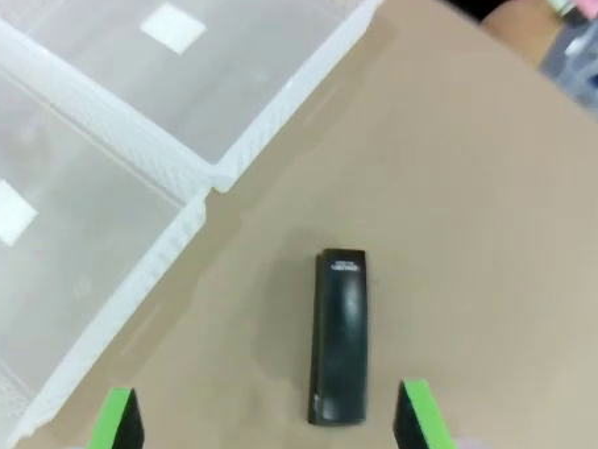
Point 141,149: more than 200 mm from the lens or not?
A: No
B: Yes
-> B: Yes
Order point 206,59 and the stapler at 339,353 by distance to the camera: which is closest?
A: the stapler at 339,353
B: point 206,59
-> A: the stapler at 339,353
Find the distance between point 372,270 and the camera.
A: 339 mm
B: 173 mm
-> A: 339 mm
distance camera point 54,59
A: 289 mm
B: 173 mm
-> A: 289 mm
